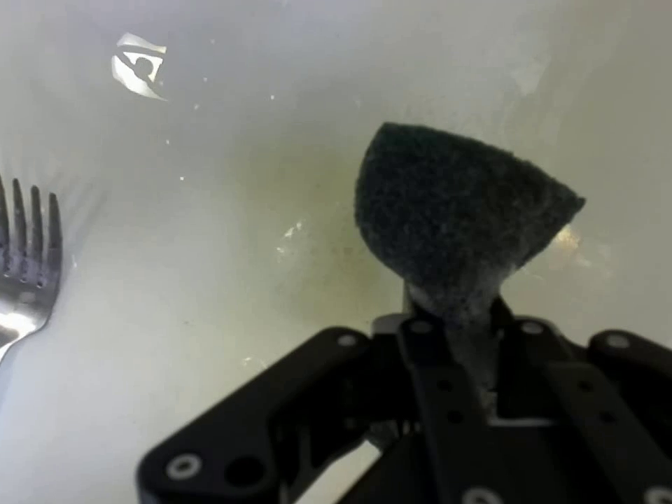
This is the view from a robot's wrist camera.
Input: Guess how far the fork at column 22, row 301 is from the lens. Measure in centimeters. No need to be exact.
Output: 21
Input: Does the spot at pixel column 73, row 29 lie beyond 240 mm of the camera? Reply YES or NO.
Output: NO
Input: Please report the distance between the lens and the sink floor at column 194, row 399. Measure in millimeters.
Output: 232
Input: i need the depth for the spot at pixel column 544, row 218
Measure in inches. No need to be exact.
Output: 5
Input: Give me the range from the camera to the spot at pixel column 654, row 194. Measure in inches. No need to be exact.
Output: 9
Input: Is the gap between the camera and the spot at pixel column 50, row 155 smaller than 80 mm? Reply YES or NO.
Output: NO
